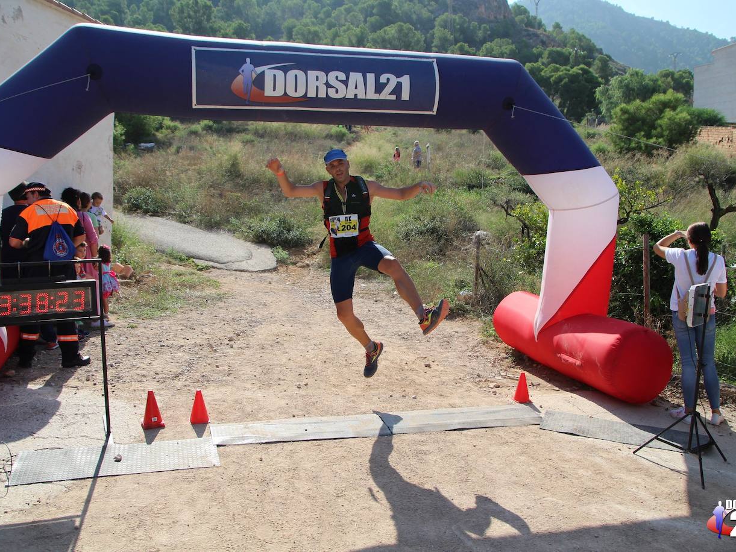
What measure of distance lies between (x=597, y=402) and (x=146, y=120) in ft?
82.9

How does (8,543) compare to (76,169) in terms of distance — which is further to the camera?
(76,169)

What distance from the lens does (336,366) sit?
738cm

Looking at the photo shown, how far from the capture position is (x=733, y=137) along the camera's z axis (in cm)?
2723

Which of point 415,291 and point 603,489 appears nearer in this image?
point 603,489

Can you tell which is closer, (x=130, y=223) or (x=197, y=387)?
(x=197, y=387)

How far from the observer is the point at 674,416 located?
6.02 m

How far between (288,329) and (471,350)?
255cm

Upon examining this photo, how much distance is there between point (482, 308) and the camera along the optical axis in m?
9.85

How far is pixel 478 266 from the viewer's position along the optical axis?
9.93 metres

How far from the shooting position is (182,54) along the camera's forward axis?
551cm

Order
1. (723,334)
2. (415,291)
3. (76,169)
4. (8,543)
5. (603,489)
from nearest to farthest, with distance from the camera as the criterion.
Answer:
(8,543) < (603,489) < (415,291) < (723,334) < (76,169)

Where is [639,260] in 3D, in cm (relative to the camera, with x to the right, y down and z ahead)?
(345, -20, 807)

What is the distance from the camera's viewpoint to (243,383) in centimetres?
668

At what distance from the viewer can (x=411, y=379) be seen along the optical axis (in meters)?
7.08

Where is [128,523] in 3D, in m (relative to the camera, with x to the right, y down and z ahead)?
(-1.48, 1.53, 3.92)

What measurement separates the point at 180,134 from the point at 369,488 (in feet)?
92.4

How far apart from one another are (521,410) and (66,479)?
3.94m

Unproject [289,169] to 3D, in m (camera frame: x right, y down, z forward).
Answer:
(-2.41, -3.24, 19.37)

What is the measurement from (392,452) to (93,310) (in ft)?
8.37

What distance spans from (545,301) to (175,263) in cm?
828

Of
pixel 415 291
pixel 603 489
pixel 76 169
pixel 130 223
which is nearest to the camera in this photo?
pixel 603 489

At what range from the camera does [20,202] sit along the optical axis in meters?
6.57
